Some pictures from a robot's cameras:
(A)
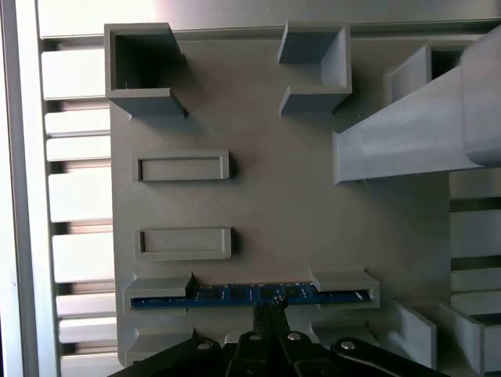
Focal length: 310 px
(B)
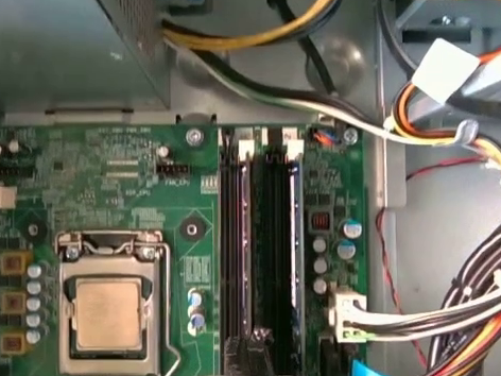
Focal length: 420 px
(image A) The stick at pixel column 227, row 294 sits one hundred eighty millimetres from the camera.
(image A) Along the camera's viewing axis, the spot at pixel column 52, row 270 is two hundred one millimetres out.
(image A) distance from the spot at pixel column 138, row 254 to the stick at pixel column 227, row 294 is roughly fifty-seven millimetres
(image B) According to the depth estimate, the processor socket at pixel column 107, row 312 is one hundred eighty-seven millimetres from the camera.
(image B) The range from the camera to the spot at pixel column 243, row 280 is one hundred eighty-eight millimetres.
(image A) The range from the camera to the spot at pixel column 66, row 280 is two hundred millimetres.
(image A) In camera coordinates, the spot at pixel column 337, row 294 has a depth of one hundred seventy-six millimetres.
